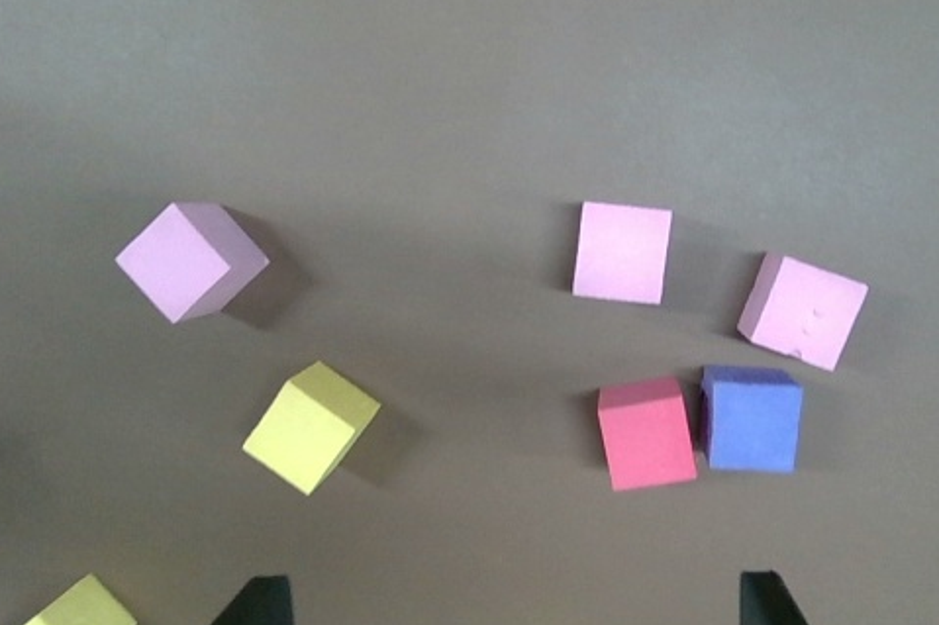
1. How would the gripper need to translate, in its own coordinates, for its tips to touch the pink block at (802, 308)?
right by 16.9 centimeters; up by 1.9 centimeters; forward by 34.3 centimeters
2. Which direction and how far sideways to align the fingertips with the pink cube at (645, 430)?
right by 6.7 centimeters
3. Is the yellow block at (318, 412) on the left or right of the gripper as seen in the photo?
left
4. Project the fingertip-to-yellow block at (318, 412) vector onto the approach axis: how long is it?
36.5 centimeters
